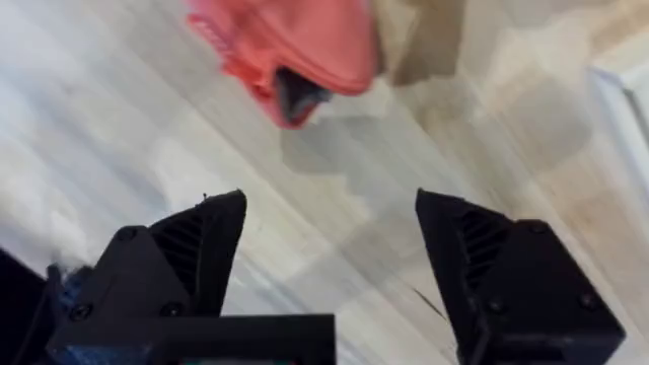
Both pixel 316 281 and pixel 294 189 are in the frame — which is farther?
pixel 316 281

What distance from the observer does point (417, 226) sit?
0.340m

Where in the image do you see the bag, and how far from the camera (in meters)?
(289,51), 0.197 meters

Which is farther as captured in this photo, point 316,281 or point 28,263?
point 28,263

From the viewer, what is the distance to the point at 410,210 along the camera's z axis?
33.3 centimetres

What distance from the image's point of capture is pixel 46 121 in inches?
13.05

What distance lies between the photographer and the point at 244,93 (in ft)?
0.977

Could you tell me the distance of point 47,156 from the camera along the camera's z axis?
351mm

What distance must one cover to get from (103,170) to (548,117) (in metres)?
0.387

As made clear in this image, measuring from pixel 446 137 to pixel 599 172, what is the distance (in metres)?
0.125

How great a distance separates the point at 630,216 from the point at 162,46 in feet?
1.328

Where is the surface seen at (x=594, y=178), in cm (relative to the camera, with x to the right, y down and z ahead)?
(21.4, 0.1, 29.8)

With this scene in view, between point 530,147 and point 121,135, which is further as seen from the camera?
point 121,135

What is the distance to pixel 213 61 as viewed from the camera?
0.288 meters

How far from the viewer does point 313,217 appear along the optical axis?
1.145 ft

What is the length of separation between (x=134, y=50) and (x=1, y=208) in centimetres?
25.4

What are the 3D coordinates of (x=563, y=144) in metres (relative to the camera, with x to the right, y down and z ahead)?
(0.182, -0.026, 0.287)

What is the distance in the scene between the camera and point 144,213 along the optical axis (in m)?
0.371
